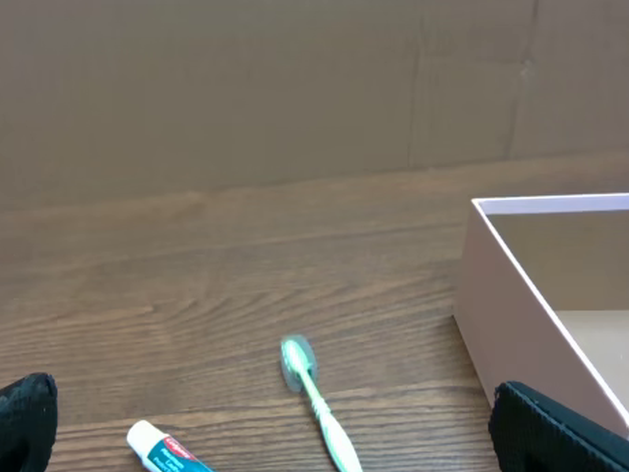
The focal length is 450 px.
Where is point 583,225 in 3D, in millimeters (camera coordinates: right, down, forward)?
(184, -8, 321)

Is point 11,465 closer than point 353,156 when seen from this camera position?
Yes

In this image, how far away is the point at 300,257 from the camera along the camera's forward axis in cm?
45.1

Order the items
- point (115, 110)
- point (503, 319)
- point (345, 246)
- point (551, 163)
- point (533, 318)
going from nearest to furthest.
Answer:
point (533, 318) < point (503, 319) < point (345, 246) < point (115, 110) < point (551, 163)

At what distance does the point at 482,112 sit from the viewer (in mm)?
614

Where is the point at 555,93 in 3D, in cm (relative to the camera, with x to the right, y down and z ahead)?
(32.1, -19.0, 61.9)

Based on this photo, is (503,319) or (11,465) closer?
(11,465)

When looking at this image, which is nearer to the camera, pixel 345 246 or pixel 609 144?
pixel 345 246

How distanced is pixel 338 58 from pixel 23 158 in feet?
1.375

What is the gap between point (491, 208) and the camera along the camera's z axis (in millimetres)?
305

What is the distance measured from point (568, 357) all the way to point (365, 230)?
30.1 cm

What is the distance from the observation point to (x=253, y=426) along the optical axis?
28.3cm

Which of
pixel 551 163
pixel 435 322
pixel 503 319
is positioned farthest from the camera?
pixel 551 163

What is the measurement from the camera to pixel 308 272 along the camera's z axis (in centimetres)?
42.7

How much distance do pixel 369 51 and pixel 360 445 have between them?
0.450m

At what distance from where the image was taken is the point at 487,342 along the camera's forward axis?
0.299 m

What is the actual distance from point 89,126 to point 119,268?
0.211 metres

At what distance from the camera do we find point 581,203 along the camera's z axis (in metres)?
0.312

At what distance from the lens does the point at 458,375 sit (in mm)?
316

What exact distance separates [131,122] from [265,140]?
6.74 inches

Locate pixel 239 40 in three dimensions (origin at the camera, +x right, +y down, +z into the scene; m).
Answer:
(-0.088, -0.230, 0.517)

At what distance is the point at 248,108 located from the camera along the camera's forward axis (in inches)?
21.99

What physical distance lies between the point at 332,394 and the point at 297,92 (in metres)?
0.387
